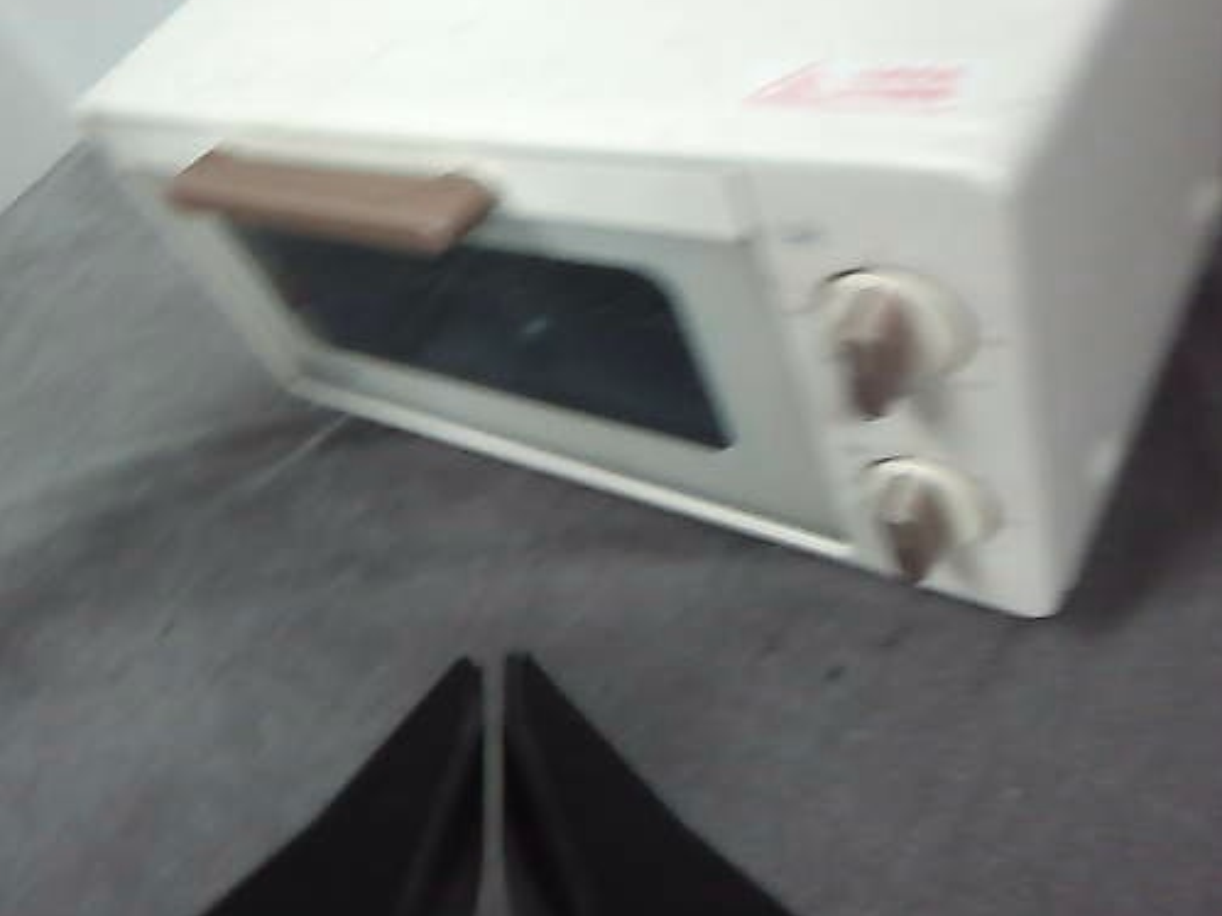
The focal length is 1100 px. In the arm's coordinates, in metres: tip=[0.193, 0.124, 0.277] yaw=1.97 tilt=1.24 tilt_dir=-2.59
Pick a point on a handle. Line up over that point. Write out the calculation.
Handle: pixel (400, 211)
Spot straight below the gripper: below the picture
Gap right in the picture ≈ -0.052 m
Gap up in the picture ≈ 0.215 m
Picture right, in the arm's axes = (cos(yaw), sin(yaw)) = (cos(1.97), sin(1.97)) = (-0.389, 0.921)
Picture up, in the arm's axes = (-sin(yaw), cos(yaw)) = (-0.921, -0.389)
Move = gap right * picture right + gap up * picture up = -0.052 * (-0.389, 0.921) + 0.215 * (-0.921, -0.389) = (-0.178, -0.132) m
Target = tip + move = (0.193, 0.124) + (-0.178, -0.132) = (0.015, -0.008) m
Distance to move = sqrt((-0.178)^2 + (-0.132)^2) = 0.222 m
Lined up to begin with (within 0.02 m)? 0.222 >= 0.02, so no
